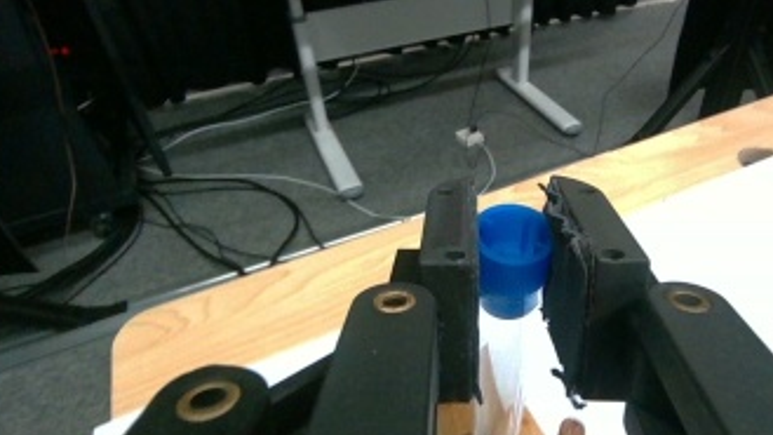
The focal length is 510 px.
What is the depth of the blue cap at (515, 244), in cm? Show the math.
Real size ~ 2.1 cm
Edge pixels: (515, 205), (515, 316)
Apparent size = 316 - 205 = 111 px
Depth = focal length * real size / apparent size = 510 * 2.1 / 111 = 9.6 cm
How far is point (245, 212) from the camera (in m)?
1.394
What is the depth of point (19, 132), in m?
1.040
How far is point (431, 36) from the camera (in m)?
1.702
